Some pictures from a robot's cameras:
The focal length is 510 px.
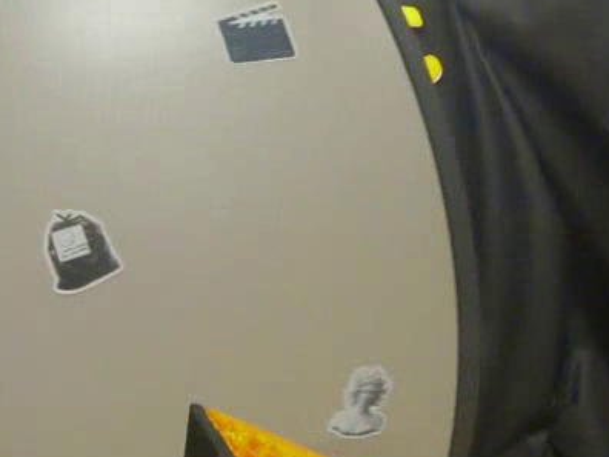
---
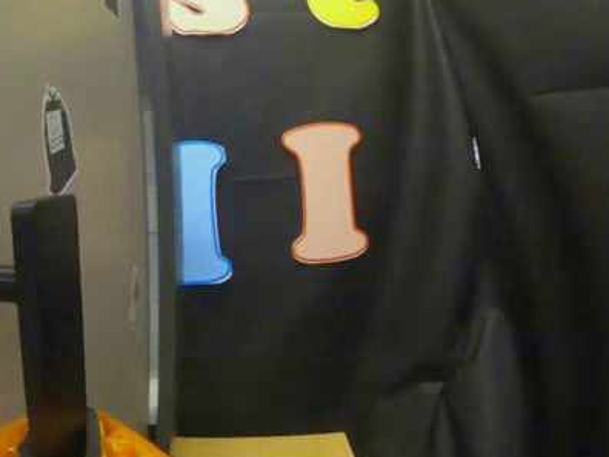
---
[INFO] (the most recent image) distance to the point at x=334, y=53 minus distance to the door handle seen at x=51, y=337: 80.0 cm
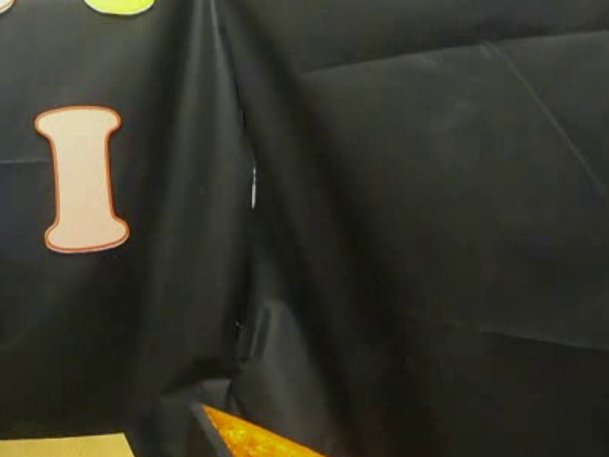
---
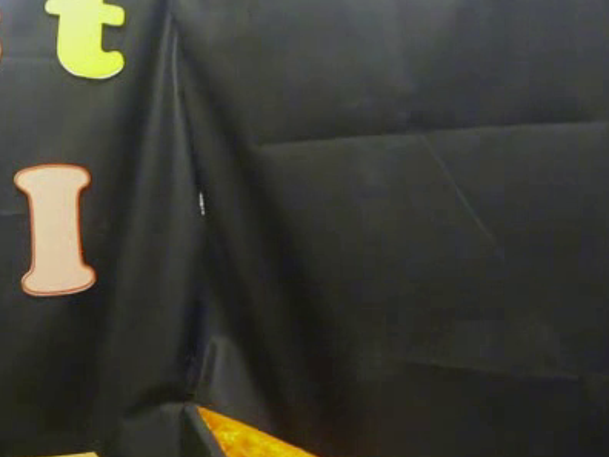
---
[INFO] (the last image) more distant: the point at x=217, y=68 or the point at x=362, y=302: the point at x=217, y=68
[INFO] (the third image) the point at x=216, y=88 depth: 84.6 cm
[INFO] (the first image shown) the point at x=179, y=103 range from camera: 26.6 cm
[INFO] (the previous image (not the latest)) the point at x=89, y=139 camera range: 74.3 cm
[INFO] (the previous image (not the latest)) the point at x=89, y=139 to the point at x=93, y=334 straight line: 37.7 cm
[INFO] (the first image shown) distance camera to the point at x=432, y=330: 28.1 cm
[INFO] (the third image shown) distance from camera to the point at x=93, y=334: 75.5 cm
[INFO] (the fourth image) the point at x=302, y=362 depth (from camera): 79.0 cm
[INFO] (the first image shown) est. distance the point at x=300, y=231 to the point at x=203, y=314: 7.2 cm
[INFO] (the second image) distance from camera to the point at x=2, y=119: 13.1 cm
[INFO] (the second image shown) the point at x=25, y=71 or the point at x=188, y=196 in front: the point at x=25, y=71
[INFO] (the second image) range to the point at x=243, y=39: 85.5 cm
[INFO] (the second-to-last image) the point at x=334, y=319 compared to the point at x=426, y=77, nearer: the point at x=426, y=77
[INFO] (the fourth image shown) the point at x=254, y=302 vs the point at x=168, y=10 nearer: the point at x=254, y=302
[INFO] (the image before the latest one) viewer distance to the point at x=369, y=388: 65.2 cm
